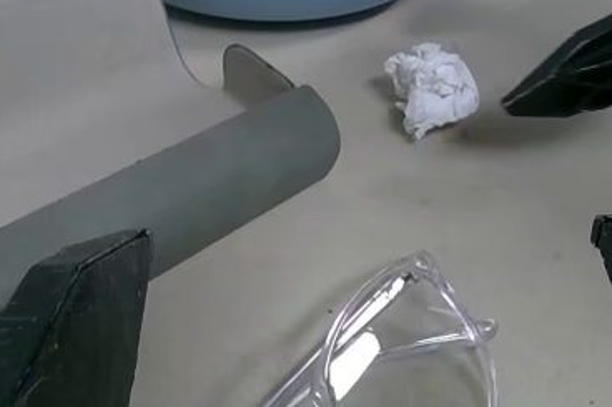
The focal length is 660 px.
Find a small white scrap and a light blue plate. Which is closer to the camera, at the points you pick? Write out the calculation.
Small white scrap: at (434, 87), depth: about 22.9 cm
Light blue plate: at (265, 4), depth: about 26.3 cm
Compare the depths: 22.9 < 26.3
Closer: small white scrap
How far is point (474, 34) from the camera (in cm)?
29.0
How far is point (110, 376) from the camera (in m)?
0.083
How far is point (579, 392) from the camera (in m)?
0.166
